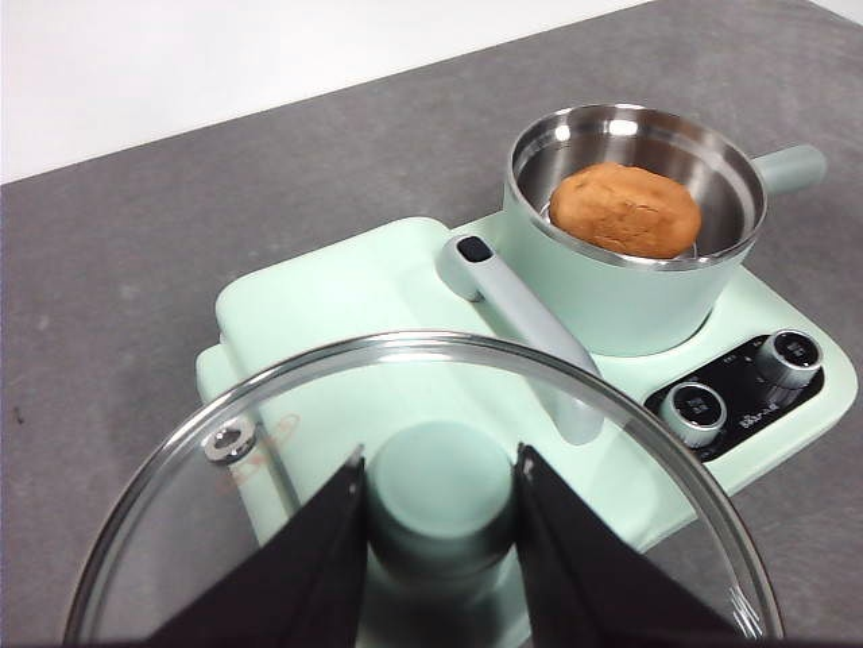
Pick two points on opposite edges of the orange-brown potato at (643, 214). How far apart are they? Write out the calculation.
True size ≈ 8.9 cm
Endpoints: (557, 186), (697, 233)
Size in the image = sqrt((697 - 557)^2 + (233 - 186)^2) = 148 px
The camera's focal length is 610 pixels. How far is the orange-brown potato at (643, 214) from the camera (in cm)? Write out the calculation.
Depth = focal length * true size / size in the image = 610 * 8.9 / 148 = 36.7 cm
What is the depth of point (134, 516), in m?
0.150
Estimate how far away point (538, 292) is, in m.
0.385
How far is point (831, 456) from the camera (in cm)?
41.7
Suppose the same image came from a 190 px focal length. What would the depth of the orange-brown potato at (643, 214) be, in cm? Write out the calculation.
Depth = focal length * true size / size in the image = 190 * 8.9 / 148 = 11.4 cm
